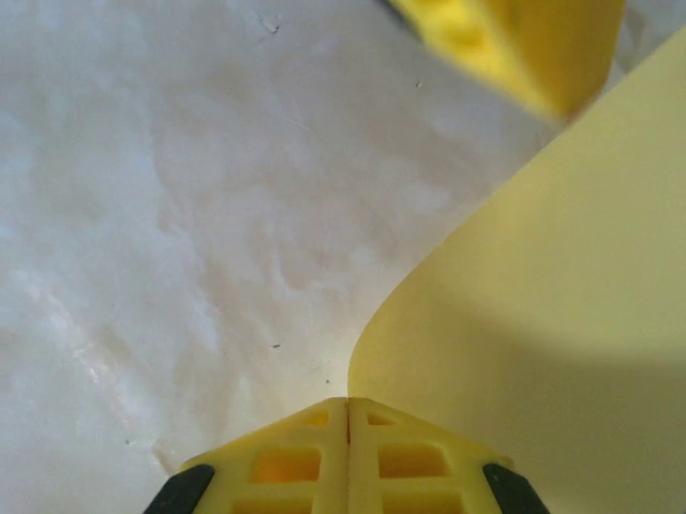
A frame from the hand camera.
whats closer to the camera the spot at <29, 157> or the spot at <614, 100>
The spot at <29, 157>
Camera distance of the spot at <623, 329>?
Around 12.0 cm
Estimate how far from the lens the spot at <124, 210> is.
Around 11.2 cm
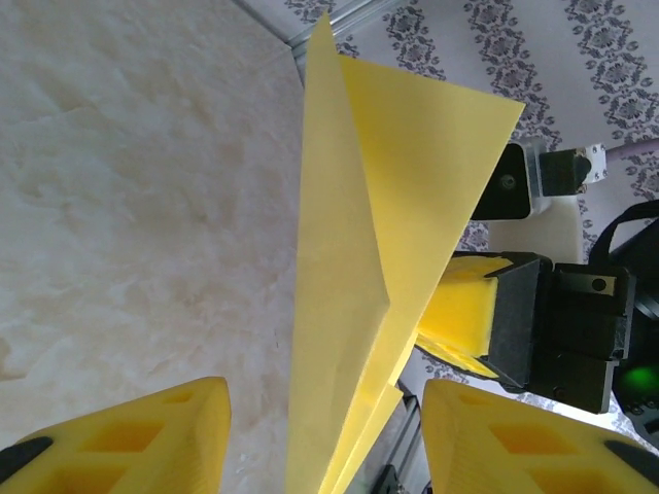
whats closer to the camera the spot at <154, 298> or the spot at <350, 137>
The spot at <350, 137>
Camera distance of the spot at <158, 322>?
Around 30.7 cm
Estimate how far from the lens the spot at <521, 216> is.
Around 21.5 cm
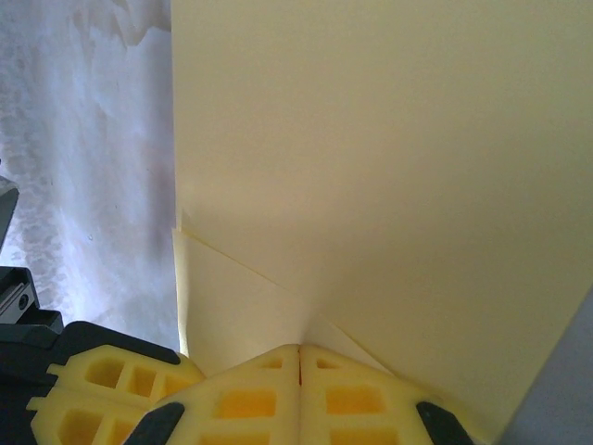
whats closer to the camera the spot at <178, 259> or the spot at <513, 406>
The spot at <513, 406>
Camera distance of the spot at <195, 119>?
Around 10.3 cm
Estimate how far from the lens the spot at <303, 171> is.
Around 7.9 cm
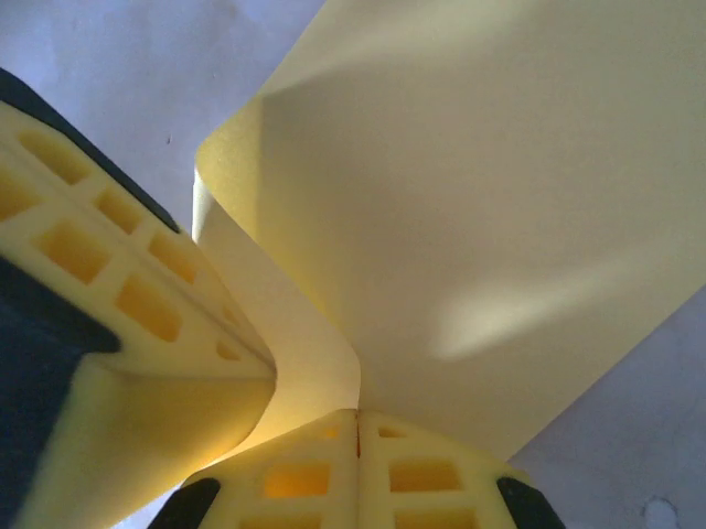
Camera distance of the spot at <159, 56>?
Around 12.1 cm
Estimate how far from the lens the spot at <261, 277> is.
Around 10.6 cm
